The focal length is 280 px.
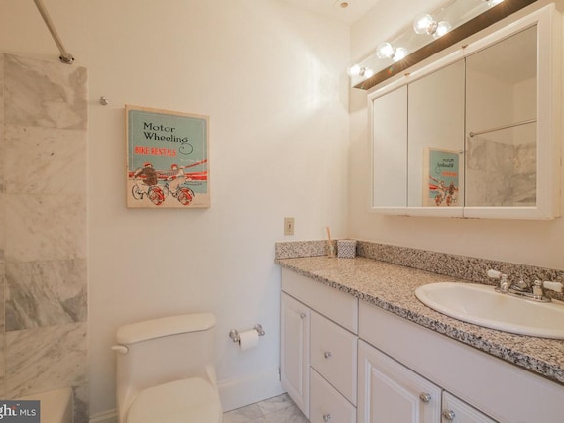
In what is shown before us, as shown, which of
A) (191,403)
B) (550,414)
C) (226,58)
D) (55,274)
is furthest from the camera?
(226,58)

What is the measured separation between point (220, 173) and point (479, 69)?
133cm

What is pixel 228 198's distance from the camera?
165 centimetres

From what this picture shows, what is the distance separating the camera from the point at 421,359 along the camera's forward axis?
2.84 feet

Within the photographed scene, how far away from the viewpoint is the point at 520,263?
1093 mm

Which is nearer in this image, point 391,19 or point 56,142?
point 56,142

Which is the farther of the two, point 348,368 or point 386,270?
point 386,270

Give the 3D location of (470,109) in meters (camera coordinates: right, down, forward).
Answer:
(0.84, -0.45, 1.24)

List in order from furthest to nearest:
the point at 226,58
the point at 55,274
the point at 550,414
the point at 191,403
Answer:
the point at 226,58 > the point at 55,274 > the point at 191,403 > the point at 550,414

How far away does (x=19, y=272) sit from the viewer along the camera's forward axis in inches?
50.6

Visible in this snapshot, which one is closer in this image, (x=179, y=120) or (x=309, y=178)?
(x=179, y=120)

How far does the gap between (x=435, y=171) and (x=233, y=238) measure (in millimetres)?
1145

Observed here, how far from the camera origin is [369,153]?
177 cm

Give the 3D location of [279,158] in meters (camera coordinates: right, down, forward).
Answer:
(-0.02, -0.34, 1.78)

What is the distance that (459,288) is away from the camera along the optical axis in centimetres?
114

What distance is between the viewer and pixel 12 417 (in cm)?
120

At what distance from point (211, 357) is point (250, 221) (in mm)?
743

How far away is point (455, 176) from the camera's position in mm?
1306

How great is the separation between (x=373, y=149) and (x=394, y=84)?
0.37 metres

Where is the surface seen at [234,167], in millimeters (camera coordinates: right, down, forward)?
(-276, -254, 1659)

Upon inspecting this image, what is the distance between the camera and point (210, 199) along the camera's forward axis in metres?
1.59

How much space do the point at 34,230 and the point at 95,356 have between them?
664mm

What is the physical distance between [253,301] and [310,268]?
468 mm
